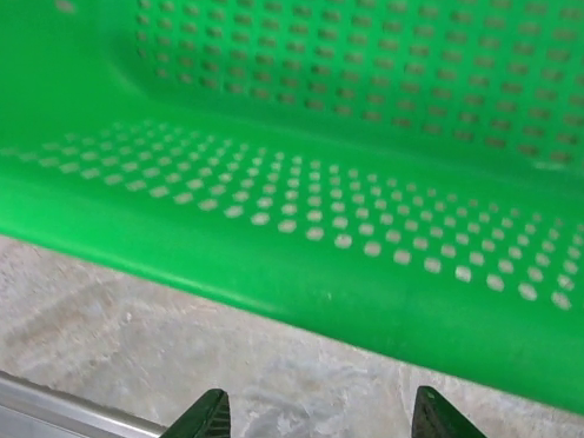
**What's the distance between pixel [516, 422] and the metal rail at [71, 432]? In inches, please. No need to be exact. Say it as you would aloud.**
Nine inches.

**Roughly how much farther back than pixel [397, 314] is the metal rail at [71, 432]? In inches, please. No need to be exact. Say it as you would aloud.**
Six inches.

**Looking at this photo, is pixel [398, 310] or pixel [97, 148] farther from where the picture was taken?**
Pixel [97, 148].

